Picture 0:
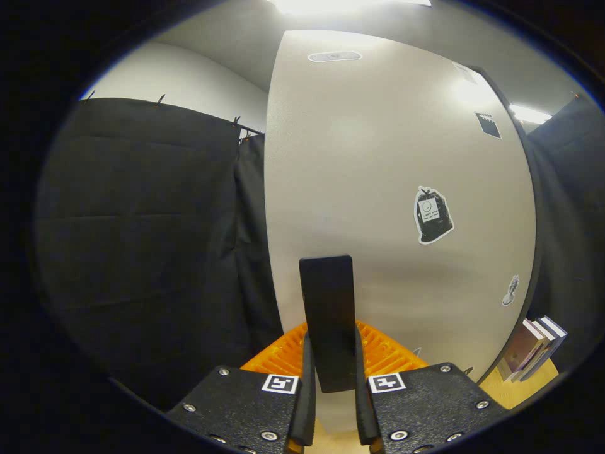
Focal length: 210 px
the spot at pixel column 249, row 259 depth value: 99.4 cm
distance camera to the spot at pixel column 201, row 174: 97.1 cm
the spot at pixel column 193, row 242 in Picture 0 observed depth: 87.0 cm
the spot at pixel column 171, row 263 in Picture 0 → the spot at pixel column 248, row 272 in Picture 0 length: 39.0 cm
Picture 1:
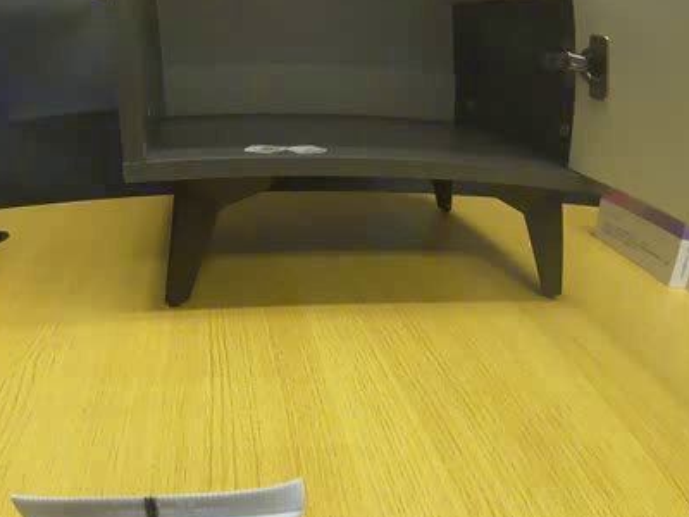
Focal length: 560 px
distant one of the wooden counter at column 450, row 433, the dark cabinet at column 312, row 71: the dark cabinet
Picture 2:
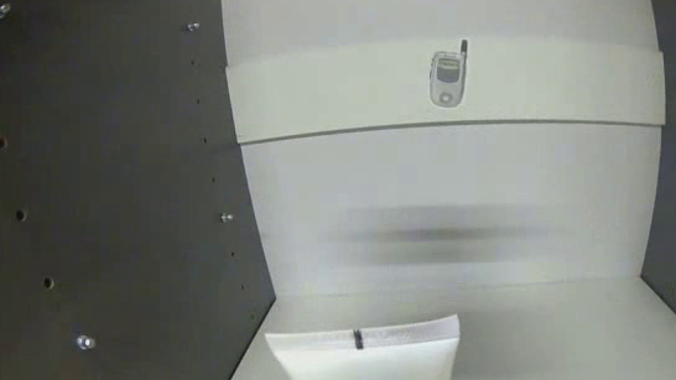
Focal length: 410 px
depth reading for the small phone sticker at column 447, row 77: 27.6 cm
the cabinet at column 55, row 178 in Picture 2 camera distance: 13.9 cm
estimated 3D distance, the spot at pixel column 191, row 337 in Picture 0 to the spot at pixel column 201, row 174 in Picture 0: 90.1 cm
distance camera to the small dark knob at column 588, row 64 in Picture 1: 37.4 cm
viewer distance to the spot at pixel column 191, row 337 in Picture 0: 70.0 cm
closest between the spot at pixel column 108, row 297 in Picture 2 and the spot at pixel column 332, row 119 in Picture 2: the spot at pixel column 108, row 297 in Picture 2
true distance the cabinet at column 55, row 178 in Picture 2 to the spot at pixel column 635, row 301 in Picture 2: 38.6 cm
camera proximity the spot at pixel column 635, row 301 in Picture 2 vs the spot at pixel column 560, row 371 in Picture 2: the spot at pixel column 560, row 371 in Picture 2
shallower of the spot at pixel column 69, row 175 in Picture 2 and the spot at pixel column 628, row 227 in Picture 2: the spot at pixel column 69, row 175 in Picture 2
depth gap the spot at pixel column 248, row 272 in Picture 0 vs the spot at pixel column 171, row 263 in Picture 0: 22.4 cm
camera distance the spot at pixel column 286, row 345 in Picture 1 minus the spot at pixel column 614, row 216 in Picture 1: -32.0 cm
